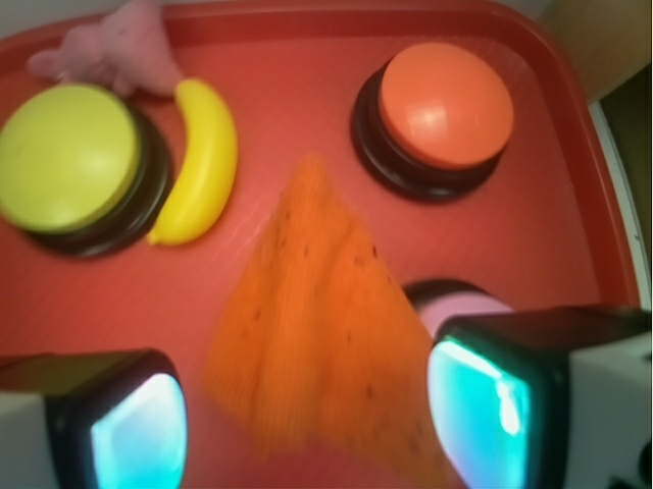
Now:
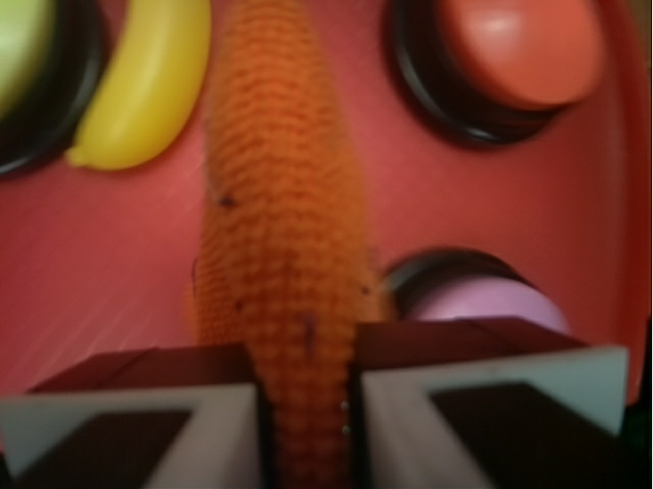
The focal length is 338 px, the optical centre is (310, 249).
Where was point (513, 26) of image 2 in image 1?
[440, 116]
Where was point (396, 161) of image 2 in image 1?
[378, 219]
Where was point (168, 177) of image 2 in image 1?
[214, 247]
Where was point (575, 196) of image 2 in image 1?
[534, 228]
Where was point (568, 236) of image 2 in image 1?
[534, 262]
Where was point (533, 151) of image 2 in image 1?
[488, 199]
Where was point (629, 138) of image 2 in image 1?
[573, 175]
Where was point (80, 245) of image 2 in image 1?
[152, 300]
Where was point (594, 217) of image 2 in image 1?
[555, 244]
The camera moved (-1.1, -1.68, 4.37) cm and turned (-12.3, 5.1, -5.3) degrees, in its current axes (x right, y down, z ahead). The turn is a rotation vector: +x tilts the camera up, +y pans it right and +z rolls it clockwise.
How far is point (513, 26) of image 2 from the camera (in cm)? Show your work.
Same point in image 1: (440, 116)
Lens distortion: too large to triangulate
Estimated depth: about 9.9 cm
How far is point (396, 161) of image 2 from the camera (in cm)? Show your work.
Same point in image 1: (378, 219)
Lens distortion: small
Without the rotation = (378, 219) rotated by (12.3, -5.1, 5.3) degrees = (355, 150)
Parallax in x = 355 - 396 = -41 px
Pixels from centre = 355 - 310 = 45 px
Depth = (focal length * move right - pixels from centre * move ahead) / parallax = (338 * (-1.1) - 45 * 4.37) / (-41) = (-371.8 - 196.65) / (-41) = -568.45 / (-41) = 13.9 cm
